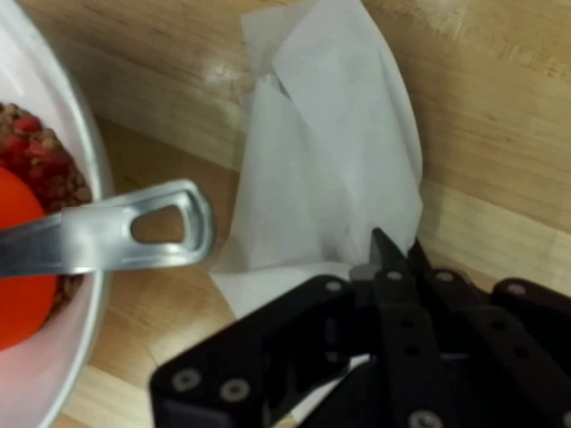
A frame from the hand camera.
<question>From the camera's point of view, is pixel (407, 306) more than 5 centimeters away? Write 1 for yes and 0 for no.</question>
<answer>1</answer>
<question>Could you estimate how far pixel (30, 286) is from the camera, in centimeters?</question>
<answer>Maybe 14.9 centimeters.</answer>
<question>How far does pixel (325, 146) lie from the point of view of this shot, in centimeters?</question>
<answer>Maybe 17.2 centimeters.</answer>
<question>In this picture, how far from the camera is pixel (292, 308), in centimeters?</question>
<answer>It's about 10.8 centimeters away.</answer>
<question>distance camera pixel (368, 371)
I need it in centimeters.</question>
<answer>8.9 centimeters, roughly.</answer>
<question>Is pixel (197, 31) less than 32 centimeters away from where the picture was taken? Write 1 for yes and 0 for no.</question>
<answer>1</answer>
